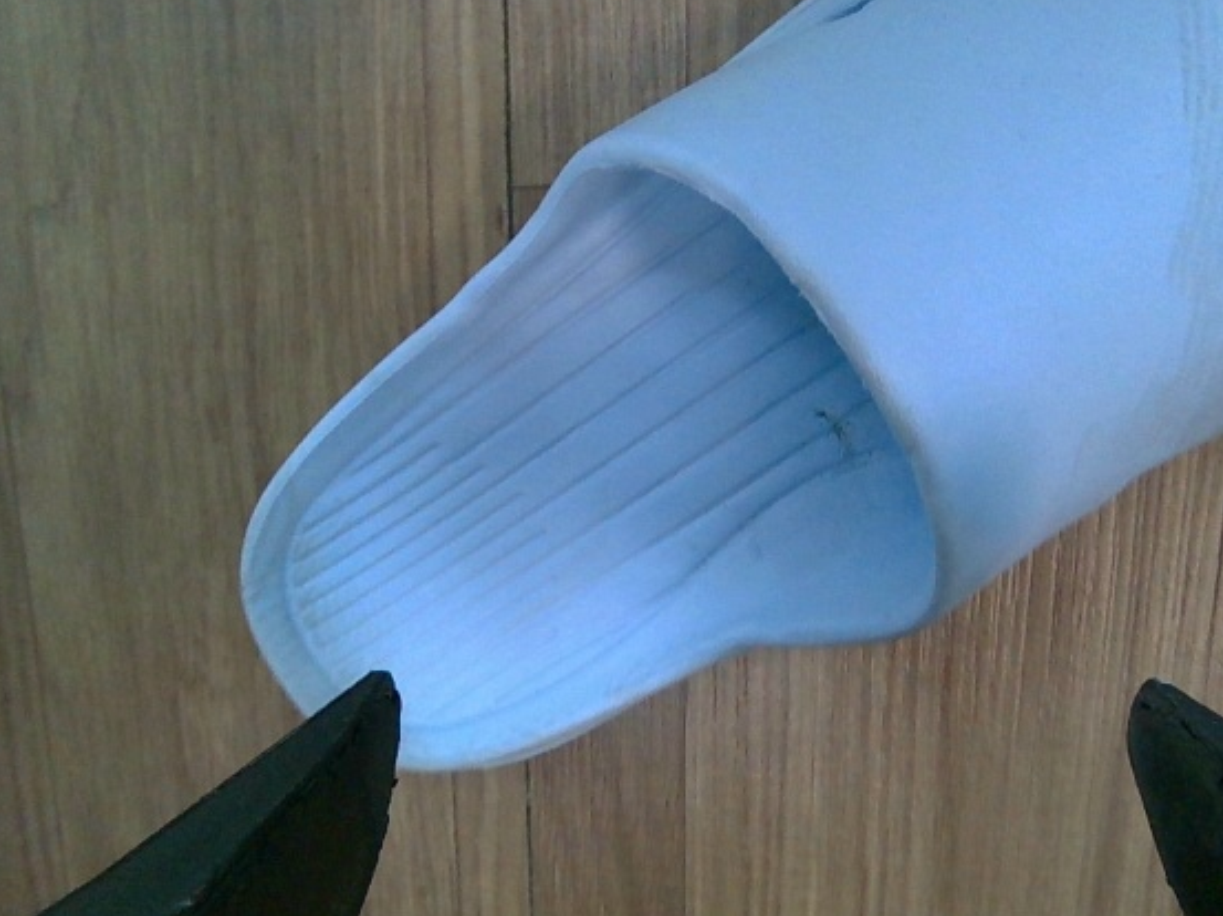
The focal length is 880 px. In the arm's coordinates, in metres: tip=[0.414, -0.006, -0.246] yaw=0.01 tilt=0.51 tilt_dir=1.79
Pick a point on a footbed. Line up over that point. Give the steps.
Footbed: pixel (629, 543)
Spot straight below the gripper: (772, 631)
Error right in the image ~ -0.027 m
Error up in the image ~ 0.014 m
Image right, in the arm's axes = (cos(yaw), sin(yaw)) = (cos(0.01), sin(0.01)) = (1.000, 0.010)
Image up, in the arm's axes = (-sin(yaw), cos(yaw)) = (-0.010, 1.000)
Move = error right * image right + error up * image up = -0.027 * (1.000, 0.010) + 0.014 * (-0.010, 1.000) = (-0.027, 0.014) m
Target = tip + move = (0.414, -0.006) + (-0.027, 0.014) = (0.387, 0.008) m
Distance to move = sqrt((-0.027)**2 + 0.014**2) = 0.030 m
Lined up before the move (within 0.02 m)? 0.030 >= 0.02, so no
